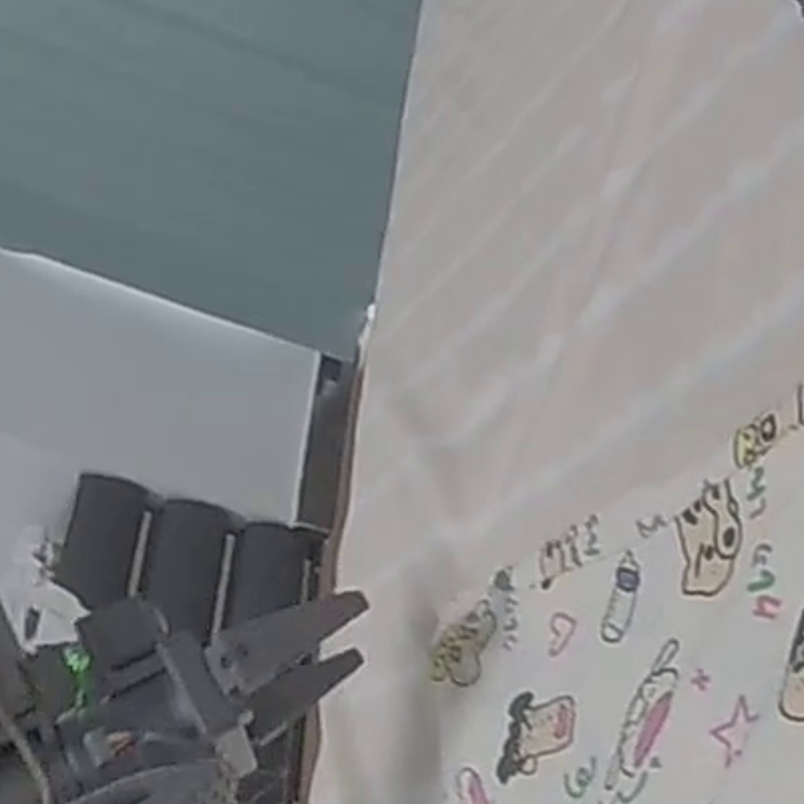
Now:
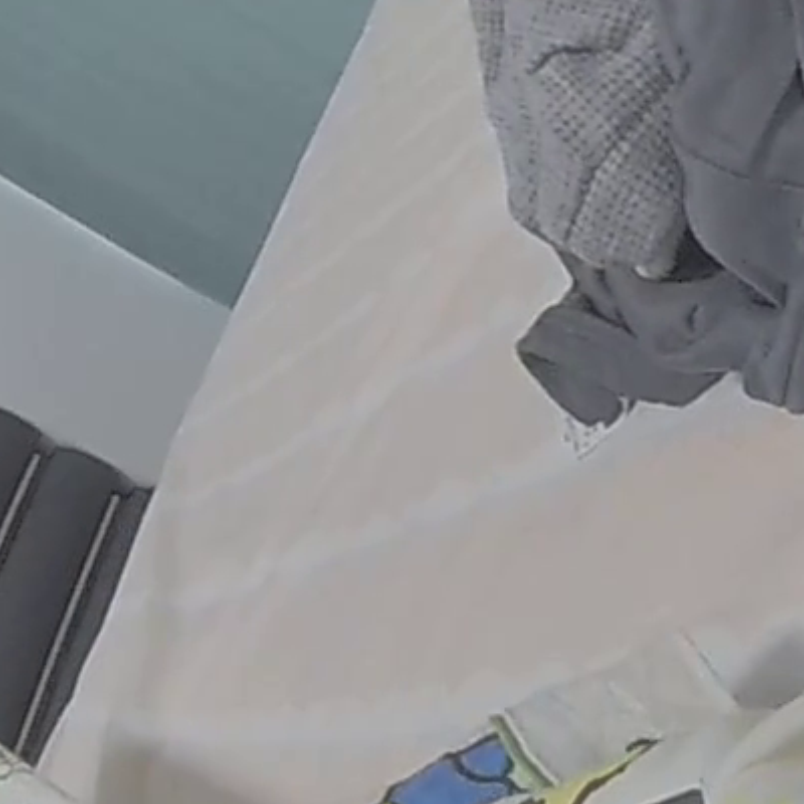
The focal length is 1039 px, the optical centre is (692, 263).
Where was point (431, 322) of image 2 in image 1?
[659, 103]
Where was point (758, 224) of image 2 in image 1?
out of view
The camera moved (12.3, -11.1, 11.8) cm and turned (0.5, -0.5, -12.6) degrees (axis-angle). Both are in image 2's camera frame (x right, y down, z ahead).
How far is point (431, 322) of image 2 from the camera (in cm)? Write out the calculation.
Same point in image 1: (659, 103)
Lens distortion: small
With the camera's turn undone = (659, 103) rotated by (-0.5, 0.5, 12.6) degrees = (703, 110)
Disparity in x = 703 - 431 = 272 px
Pixels from centre = 703 - 692 = 11 px
Depth = (focal length * move right - pixels from centre * move ahead) / disparity = (1039 * 12.3 - 11 * 11.8) / 272 = (12779.7 - 129.8) / 272 = 12649.9 / 272 = 46.5 cm
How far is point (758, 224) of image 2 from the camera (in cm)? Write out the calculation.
Same point in image 1: out of view, so can't triangulate
Estimated depth ≈ 22.2 cm
